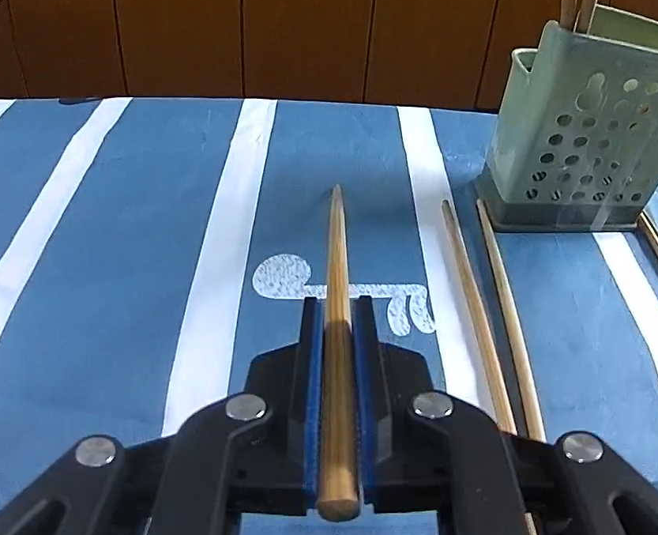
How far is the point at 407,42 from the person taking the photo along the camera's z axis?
4.429 feet

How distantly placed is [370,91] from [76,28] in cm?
96.9

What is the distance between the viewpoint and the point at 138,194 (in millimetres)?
313

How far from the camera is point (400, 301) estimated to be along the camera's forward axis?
0.888 ft

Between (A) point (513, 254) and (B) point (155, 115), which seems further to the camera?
(B) point (155, 115)

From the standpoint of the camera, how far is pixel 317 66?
1.398 metres

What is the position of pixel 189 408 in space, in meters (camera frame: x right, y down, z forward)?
(-0.066, 0.068, 0.219)

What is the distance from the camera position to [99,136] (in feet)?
1.160

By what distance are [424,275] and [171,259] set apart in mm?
151

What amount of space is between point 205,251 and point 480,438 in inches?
9.42

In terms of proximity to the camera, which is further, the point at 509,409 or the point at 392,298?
the point at 392,298

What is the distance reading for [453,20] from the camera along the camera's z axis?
4.243 ft

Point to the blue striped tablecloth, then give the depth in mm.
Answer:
(62, 295), 252 mm

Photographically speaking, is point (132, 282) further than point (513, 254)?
No

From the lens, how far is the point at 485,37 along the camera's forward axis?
1.341 meters

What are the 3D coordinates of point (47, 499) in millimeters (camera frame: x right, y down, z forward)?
(-39, 34, 54)

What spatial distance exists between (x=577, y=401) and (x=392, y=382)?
19.4 centimetres

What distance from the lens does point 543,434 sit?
21.2 centimetres
